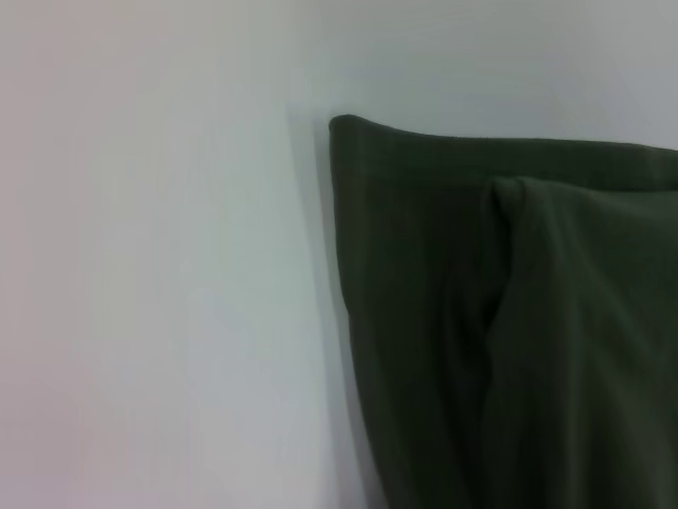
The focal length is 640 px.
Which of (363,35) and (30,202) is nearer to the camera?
(30,202)

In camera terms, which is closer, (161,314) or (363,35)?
(161,314)

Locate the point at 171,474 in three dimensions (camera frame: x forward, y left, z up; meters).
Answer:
(0.167, 0.041, -0.055)

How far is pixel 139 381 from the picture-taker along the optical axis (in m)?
0.169

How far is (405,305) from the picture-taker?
200mm

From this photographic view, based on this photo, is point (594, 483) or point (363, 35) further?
point (363, 35)

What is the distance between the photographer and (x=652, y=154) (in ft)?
0.842

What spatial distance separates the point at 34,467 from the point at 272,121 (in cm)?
11.8

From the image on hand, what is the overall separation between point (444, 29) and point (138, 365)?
0.163 meters

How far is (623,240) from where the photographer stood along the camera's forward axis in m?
0.207

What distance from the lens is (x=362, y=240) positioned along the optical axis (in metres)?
0.201

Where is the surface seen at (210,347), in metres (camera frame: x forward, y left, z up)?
(0.179, 0.034, -0.025)

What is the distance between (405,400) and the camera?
0.193 m

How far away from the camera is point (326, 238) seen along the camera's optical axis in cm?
20.1

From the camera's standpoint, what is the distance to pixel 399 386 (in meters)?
0.194

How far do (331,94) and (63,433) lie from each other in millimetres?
130
